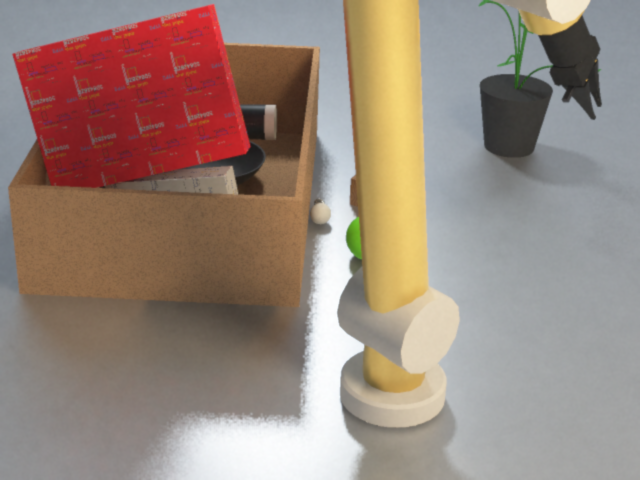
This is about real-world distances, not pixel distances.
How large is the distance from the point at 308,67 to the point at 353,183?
0.981 feet

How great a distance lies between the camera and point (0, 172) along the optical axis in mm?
2056

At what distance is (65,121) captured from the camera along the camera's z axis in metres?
1.740

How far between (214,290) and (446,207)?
18.79 inches

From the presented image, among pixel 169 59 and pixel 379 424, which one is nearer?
pixel 379 424

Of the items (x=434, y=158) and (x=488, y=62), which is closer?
(x=434, y=158)

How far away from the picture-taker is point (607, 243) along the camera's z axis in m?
1.903

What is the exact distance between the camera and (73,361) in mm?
1580

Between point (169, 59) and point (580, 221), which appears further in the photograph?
point (580, 221)

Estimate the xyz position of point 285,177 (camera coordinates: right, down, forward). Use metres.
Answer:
(-0.059, -0.107, 2.066)

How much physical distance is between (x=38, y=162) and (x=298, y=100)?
593mm

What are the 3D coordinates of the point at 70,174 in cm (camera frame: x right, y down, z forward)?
(-36.4, -9.6, 175.9)

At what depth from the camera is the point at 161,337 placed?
1635mm

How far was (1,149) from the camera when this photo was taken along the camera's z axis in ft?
7.005

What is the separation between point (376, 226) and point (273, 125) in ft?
1.878

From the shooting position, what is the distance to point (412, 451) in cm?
144.0

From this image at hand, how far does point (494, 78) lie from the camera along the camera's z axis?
2.188 m

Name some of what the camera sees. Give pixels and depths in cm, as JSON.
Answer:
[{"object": "bulb", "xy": [320, 212], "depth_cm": 190.8}]
